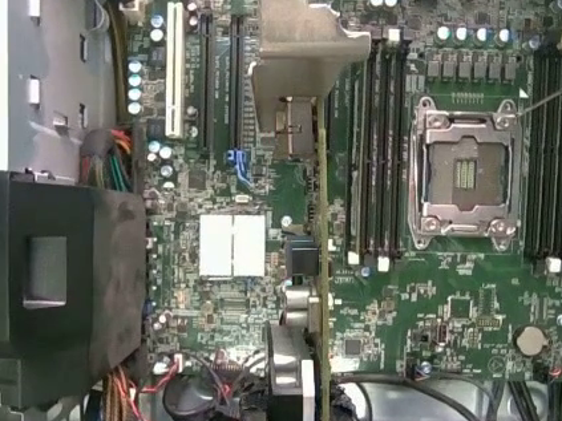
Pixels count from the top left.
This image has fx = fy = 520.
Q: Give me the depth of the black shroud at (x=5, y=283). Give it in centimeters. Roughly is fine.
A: 21 centimeters.
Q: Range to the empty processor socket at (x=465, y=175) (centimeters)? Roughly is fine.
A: 36 centimeters.
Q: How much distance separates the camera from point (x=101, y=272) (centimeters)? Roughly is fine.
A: 25 centimeters.
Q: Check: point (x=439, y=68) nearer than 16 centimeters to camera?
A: No.
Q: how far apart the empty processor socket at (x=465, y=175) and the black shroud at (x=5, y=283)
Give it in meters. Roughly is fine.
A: 0.29 meters.
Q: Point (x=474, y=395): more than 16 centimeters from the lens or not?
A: Yes.
